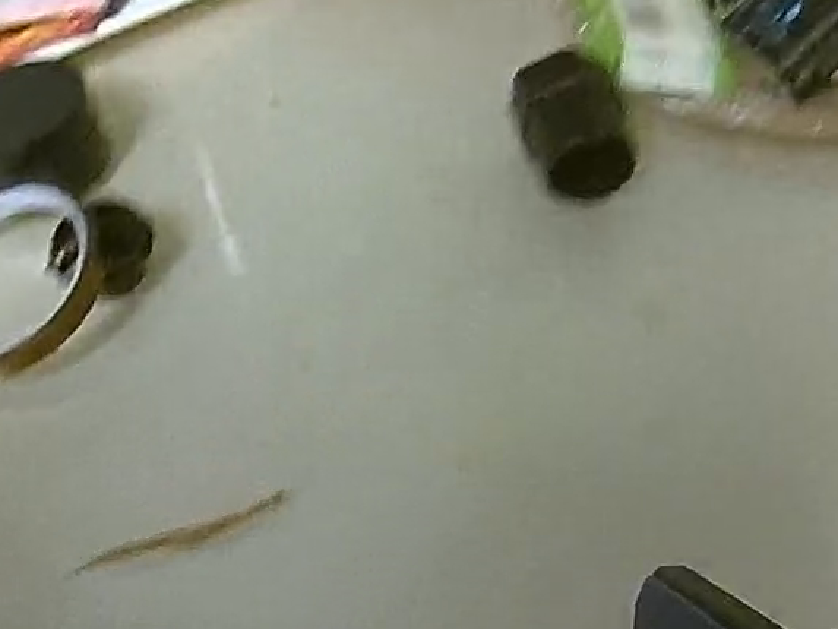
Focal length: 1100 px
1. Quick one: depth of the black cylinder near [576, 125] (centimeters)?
39.9
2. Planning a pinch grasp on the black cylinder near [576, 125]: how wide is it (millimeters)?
45
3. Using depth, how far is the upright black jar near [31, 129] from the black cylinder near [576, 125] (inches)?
8.5
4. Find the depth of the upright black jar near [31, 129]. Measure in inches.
17.0
